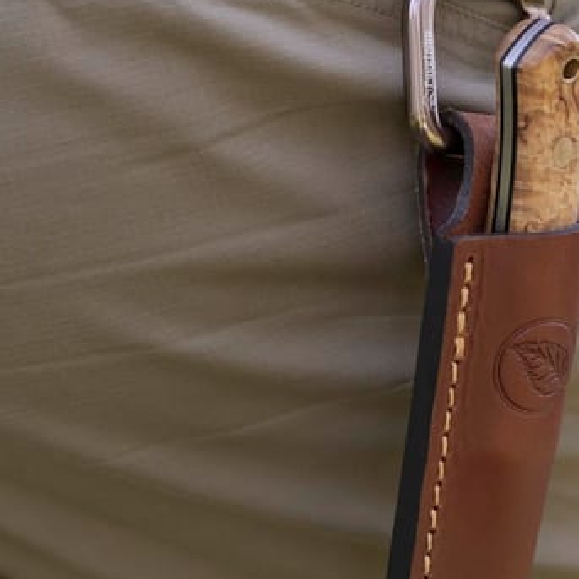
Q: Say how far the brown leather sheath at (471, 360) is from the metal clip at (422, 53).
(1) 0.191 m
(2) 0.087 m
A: (2)
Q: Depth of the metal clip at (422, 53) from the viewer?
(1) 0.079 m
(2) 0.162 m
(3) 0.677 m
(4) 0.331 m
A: (3)
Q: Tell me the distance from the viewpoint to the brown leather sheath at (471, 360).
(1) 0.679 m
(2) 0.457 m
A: (1)
